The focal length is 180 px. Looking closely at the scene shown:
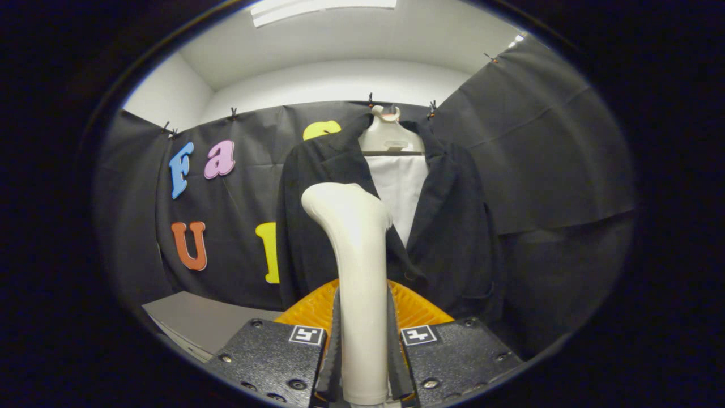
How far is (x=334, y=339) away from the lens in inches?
2.40

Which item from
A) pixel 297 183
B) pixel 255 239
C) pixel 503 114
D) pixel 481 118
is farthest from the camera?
pixel 255 239

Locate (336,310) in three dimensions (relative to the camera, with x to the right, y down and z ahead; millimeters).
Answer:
(-19, 70, 90)

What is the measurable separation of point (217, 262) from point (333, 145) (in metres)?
0.83

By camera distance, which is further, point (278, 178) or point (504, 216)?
point (278, 178)

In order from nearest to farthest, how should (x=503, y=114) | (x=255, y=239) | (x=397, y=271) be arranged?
(x=397, y=271) → (x=503, y=114) → (x=255, y=239)

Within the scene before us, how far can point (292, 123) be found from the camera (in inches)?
29.32

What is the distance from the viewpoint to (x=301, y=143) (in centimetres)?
32.2

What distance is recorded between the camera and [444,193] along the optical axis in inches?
11.52

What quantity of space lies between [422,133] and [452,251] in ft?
0.89

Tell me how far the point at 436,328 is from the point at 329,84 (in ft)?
4.16

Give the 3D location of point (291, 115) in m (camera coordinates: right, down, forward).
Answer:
(-0.384, -0.530, 0.747)

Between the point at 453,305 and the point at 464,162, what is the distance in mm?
326

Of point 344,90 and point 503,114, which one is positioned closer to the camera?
point 503,114

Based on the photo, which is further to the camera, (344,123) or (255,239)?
(344,123)

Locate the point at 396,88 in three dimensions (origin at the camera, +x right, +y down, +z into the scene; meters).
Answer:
(0.195, -0.917, 0.959)

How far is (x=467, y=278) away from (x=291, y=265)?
12.70 inches

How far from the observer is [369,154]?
31.4 centimetres

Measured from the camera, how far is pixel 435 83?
1061 mm

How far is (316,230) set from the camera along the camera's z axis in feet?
0.88

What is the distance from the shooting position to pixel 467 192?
1.045 ft

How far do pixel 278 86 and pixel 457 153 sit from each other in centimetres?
114.0

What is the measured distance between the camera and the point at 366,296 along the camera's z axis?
10.0 centimetres
